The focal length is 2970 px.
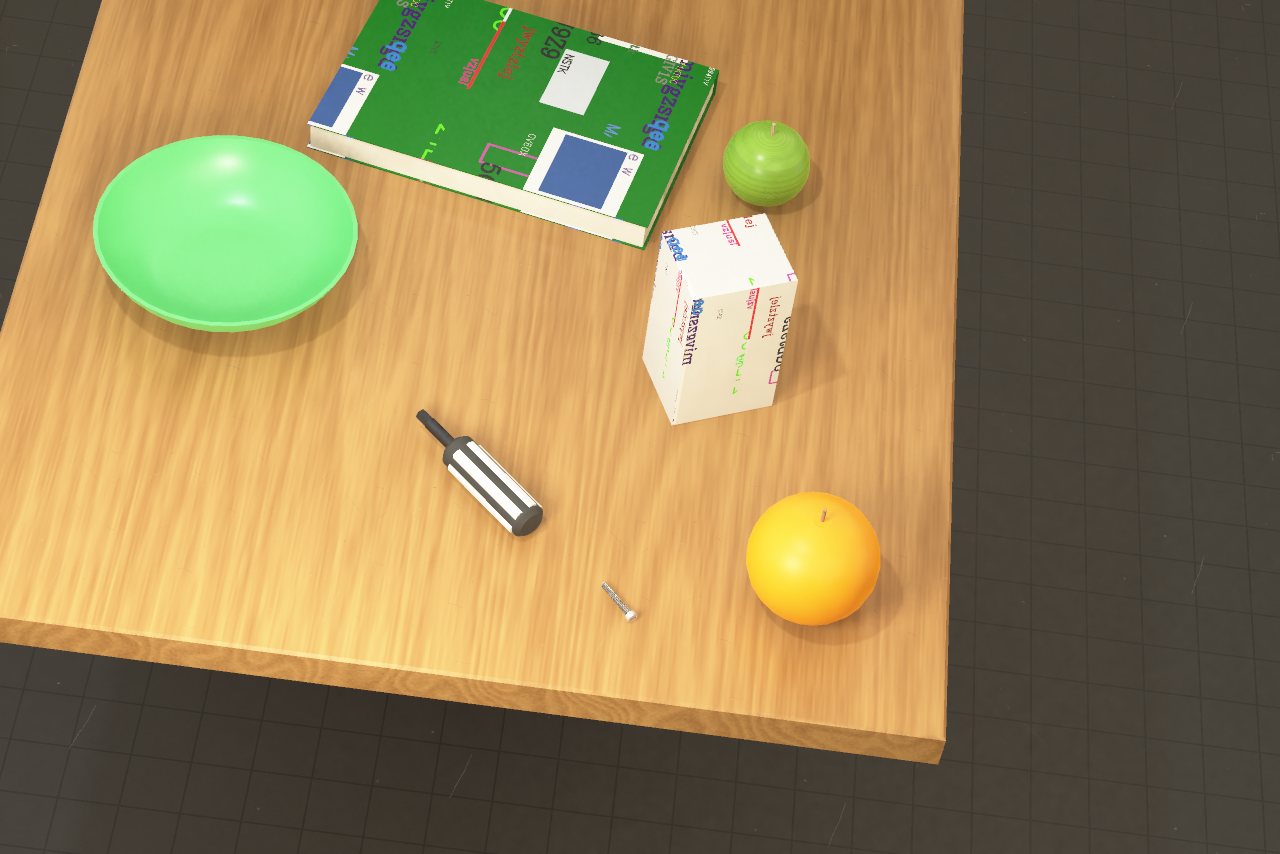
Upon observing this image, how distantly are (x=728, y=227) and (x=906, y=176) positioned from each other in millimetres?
264

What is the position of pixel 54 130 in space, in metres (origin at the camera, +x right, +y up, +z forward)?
(-0.595, 0.301, 3.013)

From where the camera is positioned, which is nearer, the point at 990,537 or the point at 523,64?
the point at 523,64

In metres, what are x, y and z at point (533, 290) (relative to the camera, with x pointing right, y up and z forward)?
(-0.072, 0.092, 2.001)

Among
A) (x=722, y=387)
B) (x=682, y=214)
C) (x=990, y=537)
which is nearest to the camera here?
(x=722, y=387)

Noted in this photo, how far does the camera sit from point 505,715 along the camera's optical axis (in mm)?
2612

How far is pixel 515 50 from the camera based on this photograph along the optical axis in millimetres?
2116

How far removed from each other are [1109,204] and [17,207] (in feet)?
3.671

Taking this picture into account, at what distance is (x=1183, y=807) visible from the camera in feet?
8.603

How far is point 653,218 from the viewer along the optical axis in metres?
2.045

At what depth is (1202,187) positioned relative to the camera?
3130 millimetres

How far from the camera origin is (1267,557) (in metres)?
2.815

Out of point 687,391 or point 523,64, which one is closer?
point 687,391

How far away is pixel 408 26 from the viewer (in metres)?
2.120

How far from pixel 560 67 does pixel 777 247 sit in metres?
0.307

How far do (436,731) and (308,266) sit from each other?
71.8cm

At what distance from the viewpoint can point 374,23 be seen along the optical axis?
6.951 feet
